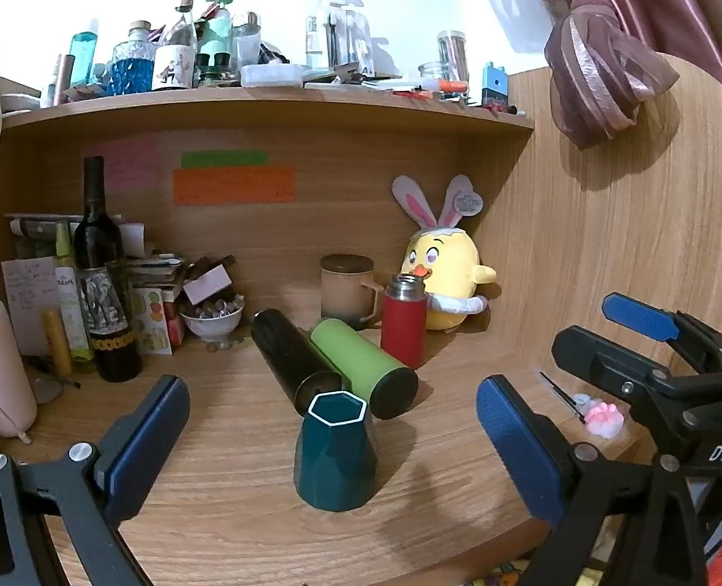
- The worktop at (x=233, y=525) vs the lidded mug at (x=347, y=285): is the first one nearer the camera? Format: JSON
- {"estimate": true}
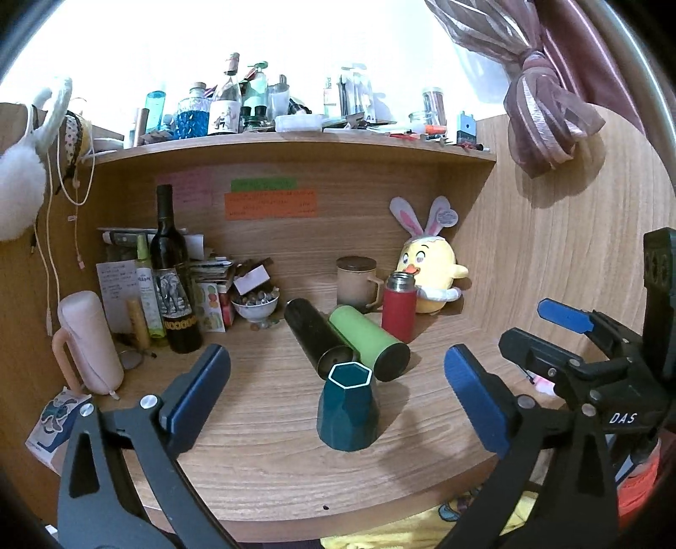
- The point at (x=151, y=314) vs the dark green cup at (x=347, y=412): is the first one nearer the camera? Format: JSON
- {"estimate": false}
